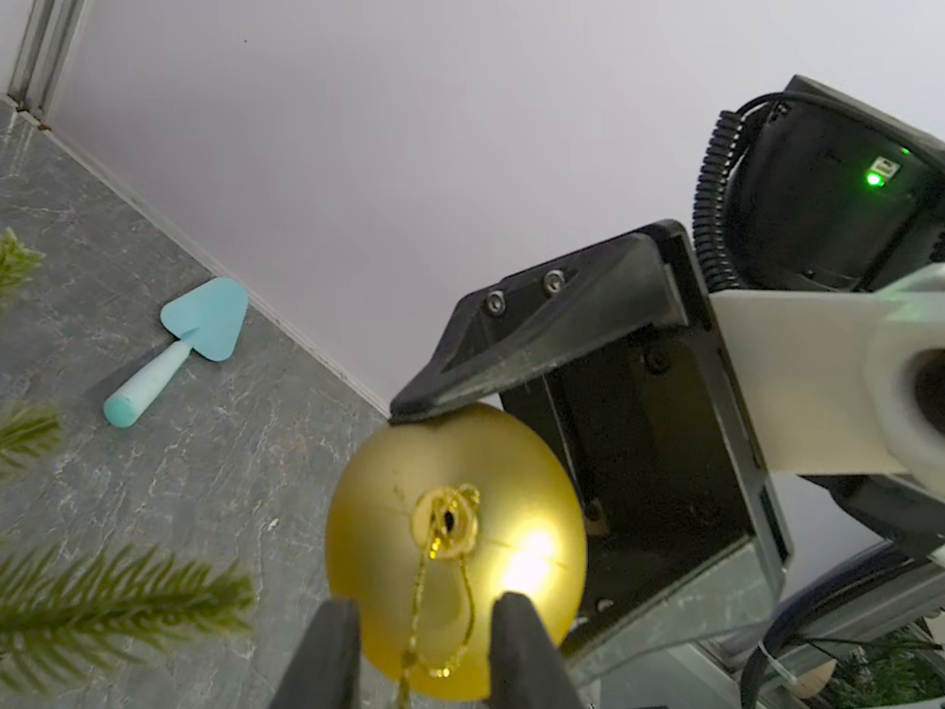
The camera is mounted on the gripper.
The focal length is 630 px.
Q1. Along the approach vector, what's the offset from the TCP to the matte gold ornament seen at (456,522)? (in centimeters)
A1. About 2.0 centimeters along the axis.

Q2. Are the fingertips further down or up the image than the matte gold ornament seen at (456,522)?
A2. The fingertips are further down in the image.

